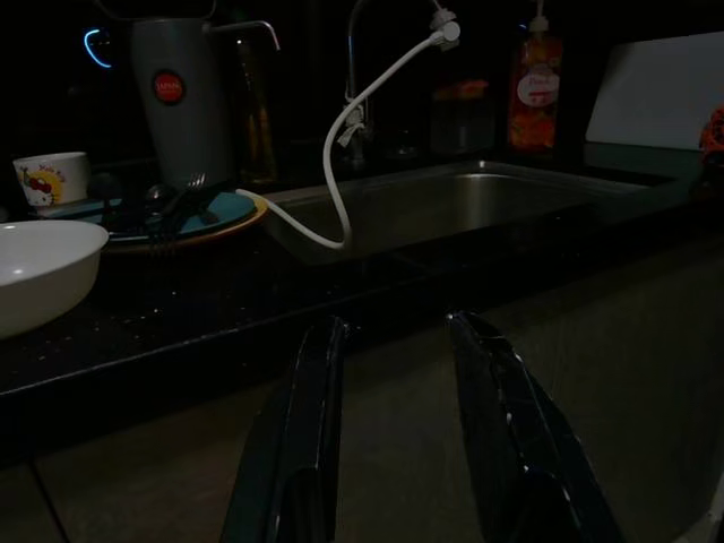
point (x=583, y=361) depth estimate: 0.564 metres.
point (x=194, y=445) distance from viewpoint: 0.350 metres.
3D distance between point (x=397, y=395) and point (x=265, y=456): 0.379 metres.
